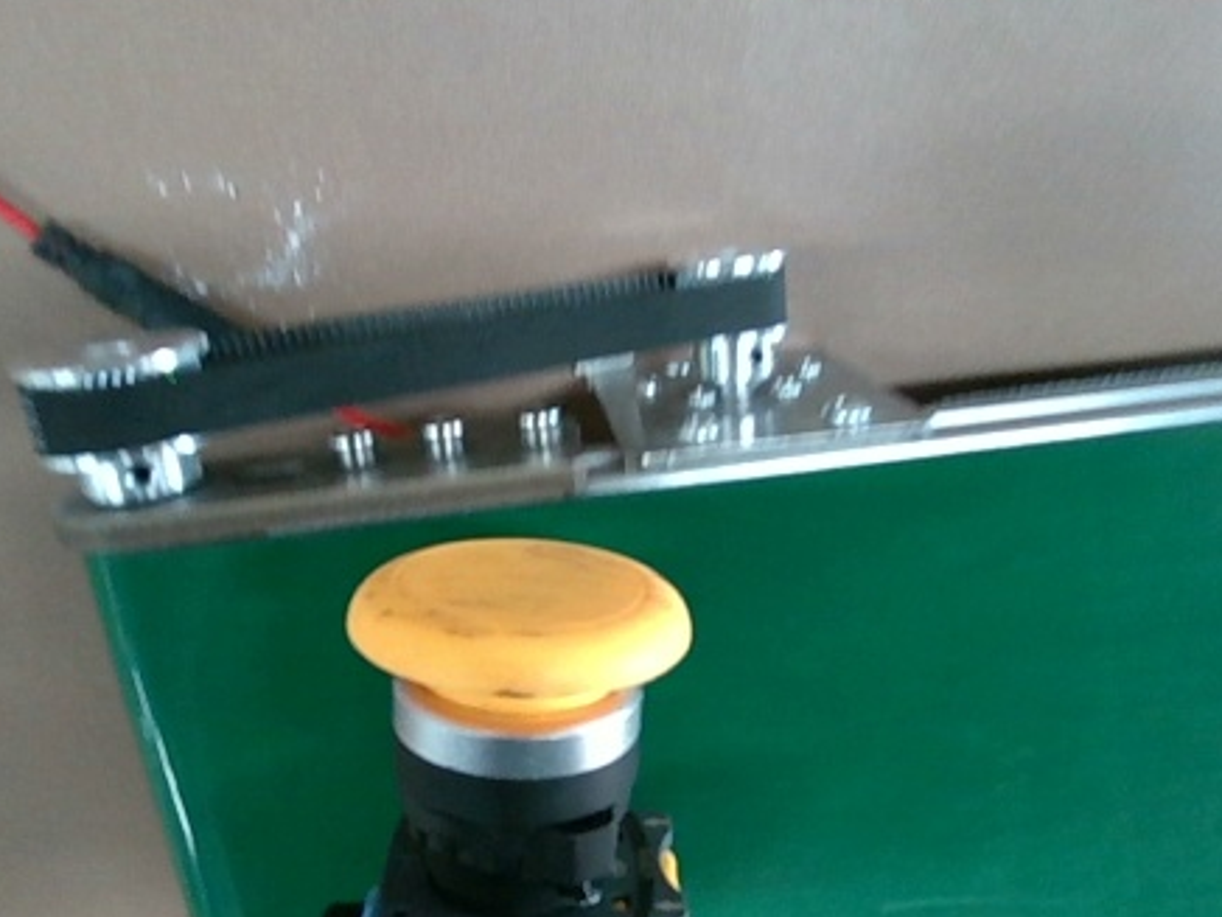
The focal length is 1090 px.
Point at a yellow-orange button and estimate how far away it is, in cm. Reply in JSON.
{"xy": [519, 626], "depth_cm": 11.6}
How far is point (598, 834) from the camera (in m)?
0.12
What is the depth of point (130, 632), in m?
0.17
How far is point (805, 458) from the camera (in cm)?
16.7
